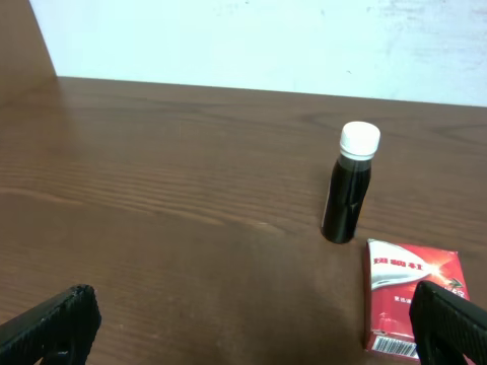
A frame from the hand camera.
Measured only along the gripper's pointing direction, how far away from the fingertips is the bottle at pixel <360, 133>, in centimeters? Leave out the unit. 17.4
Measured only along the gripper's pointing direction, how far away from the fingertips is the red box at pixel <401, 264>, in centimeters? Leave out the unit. 13.3
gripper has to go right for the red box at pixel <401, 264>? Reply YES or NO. YES.
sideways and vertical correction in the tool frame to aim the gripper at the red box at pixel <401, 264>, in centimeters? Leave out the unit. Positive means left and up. -12.1, -9.8
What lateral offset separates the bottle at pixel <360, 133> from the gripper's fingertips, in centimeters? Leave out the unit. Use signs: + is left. -8.8
